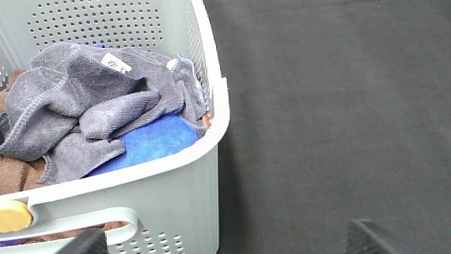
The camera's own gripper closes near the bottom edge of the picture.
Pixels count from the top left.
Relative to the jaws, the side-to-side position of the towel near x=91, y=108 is 5.2 inches left.
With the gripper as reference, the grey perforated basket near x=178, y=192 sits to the left.
